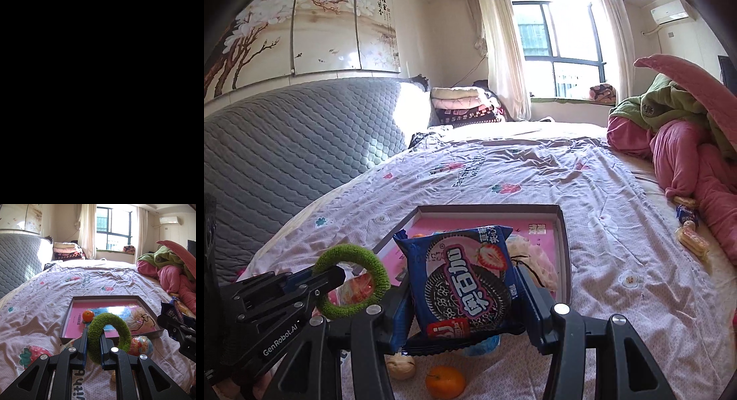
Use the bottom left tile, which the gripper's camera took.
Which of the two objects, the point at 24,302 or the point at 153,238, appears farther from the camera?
the point at 153,238

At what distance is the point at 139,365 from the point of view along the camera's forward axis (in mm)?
57

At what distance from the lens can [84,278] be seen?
65.4cm

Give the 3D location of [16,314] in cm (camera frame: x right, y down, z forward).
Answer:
(-34.7, 4.8, 28.3)

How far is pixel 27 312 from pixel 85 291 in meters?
0.315

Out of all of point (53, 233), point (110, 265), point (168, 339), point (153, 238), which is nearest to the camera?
point (168, 339)

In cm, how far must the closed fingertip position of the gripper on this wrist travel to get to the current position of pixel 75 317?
20.4

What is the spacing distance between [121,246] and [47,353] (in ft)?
10.828

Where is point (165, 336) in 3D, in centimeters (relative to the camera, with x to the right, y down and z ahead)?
(21.8, 10.5, 22.8)

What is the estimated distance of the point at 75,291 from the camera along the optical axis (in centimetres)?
49.2

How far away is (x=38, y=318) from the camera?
0.903 feet

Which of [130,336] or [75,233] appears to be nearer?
[130,336]

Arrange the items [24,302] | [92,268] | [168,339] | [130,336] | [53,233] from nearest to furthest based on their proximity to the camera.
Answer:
[130,336], [168,339], [24,302], [92,268], [53,233]

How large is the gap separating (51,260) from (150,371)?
6.013 feet

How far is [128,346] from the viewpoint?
122 mm

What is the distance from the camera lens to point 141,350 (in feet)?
0.550

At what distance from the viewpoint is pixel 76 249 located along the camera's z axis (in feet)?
5.538

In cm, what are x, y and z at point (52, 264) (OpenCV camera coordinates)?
(-64.3, -54.4, 113.2)

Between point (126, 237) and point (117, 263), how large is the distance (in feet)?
8.309

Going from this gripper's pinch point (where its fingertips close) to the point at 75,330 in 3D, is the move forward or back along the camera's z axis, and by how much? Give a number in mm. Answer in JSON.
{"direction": "forward", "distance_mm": 136}

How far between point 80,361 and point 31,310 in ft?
1.158

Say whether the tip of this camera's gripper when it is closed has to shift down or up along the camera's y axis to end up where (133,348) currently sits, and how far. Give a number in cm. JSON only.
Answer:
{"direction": "down", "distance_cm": 5.7}

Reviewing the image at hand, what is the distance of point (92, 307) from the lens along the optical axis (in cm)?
37.5

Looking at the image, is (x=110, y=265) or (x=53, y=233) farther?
(x=53, y=233)

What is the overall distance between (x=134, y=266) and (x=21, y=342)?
1467 mm

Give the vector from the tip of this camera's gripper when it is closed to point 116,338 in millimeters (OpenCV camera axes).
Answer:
(51, 43, 79)

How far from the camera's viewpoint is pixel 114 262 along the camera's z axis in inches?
57.41
